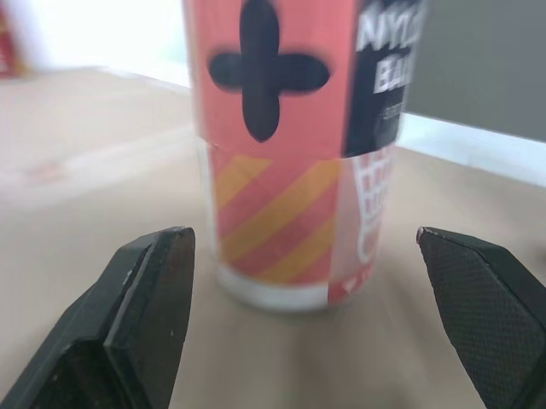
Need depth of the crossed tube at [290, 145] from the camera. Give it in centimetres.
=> 8.8
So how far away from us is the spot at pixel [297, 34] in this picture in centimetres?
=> 7.5
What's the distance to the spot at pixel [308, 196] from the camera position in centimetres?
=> 9.5
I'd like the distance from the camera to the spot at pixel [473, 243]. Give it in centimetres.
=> 7.9
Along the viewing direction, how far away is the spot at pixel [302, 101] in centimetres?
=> 8.3
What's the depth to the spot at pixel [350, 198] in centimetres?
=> 9.8
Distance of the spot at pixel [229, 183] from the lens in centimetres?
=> 10.1
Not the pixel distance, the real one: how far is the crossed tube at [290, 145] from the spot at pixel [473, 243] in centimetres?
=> 5.1
